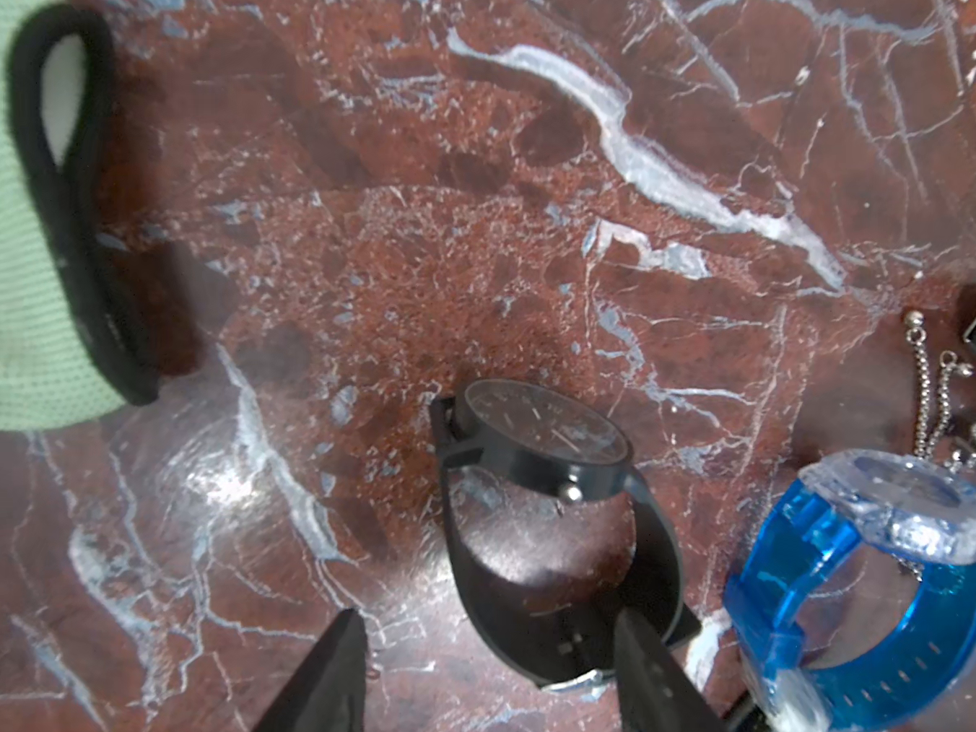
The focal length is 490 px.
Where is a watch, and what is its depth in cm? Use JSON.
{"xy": [890, 502], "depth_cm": 12.0}
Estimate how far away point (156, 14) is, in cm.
10.0
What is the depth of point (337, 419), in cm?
11.8
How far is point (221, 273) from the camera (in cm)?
10.9
